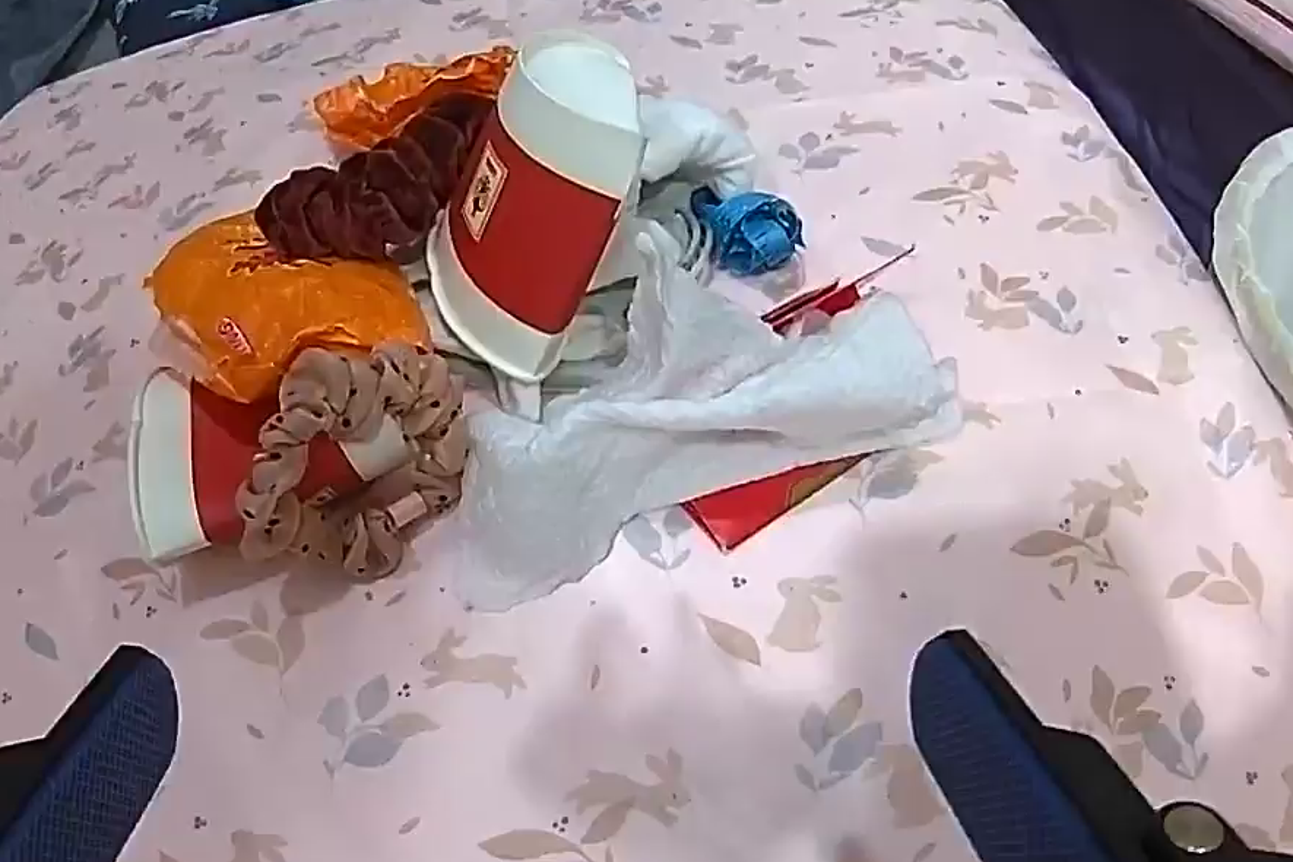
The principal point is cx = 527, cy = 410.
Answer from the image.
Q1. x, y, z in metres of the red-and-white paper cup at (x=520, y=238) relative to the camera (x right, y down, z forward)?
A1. (-0.004, -0.041, 0.255)

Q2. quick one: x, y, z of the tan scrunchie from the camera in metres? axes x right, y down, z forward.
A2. (-0.051, 0.005, 0.235)

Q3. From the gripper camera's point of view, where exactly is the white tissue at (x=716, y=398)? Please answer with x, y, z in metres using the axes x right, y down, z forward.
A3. (0.045, 0.004, 0.223)

